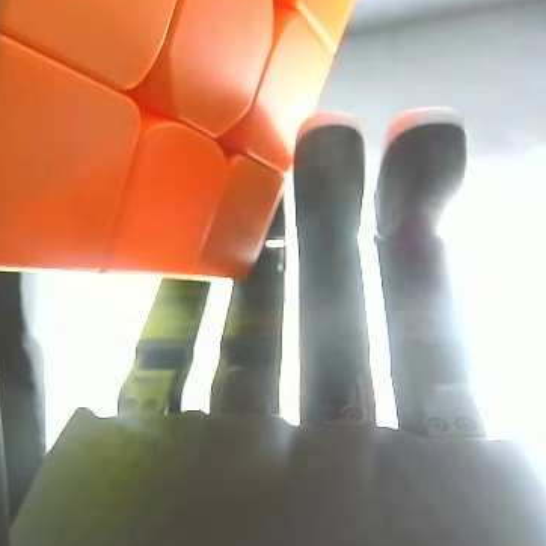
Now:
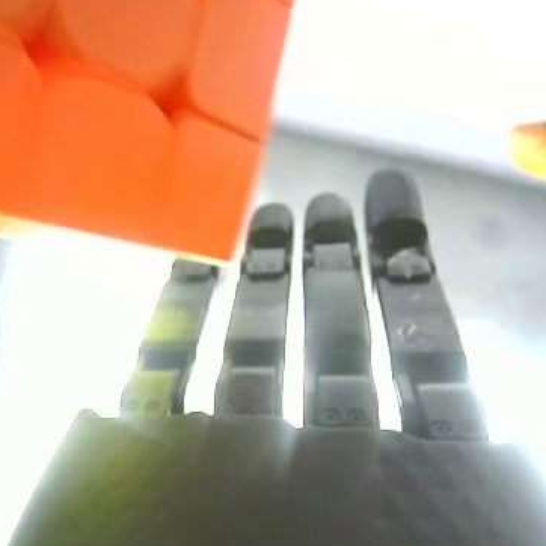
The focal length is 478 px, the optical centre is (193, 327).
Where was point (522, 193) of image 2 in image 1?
[530, 6]
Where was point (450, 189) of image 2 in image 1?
[450, 34]
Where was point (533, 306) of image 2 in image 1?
out of view
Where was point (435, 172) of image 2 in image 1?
[429, 25]
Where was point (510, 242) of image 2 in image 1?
[534, 58]
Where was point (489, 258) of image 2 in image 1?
[518, 83]
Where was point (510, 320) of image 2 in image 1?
out of view
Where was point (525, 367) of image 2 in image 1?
out of view
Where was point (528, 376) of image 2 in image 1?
out of view
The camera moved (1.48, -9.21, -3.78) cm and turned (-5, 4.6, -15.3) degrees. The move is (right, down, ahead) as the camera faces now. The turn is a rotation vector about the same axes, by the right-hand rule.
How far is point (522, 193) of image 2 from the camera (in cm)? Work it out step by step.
In image 1: (530, 6)
Lens distortion: too large to triangulate
Estimated depth ≈ 39.1 cm
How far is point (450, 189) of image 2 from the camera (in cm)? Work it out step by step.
In image 1: (450, 34)
Lens distortion: too large to triangulate
Estimated depth ≈ 41.9 cm
